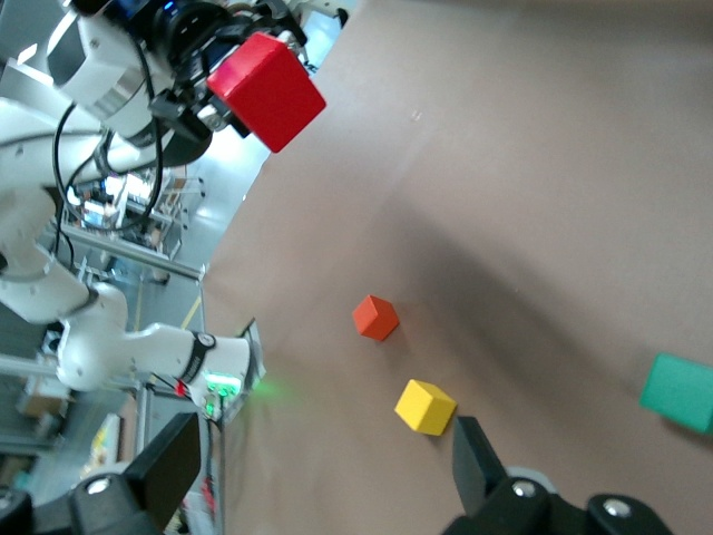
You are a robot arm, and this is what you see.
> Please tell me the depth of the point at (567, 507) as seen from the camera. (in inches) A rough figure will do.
Looks like 4 inches.
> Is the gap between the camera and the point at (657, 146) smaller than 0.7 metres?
Yes
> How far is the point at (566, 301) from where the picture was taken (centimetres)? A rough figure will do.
Depth: 49 centimetres.
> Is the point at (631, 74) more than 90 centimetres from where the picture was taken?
No
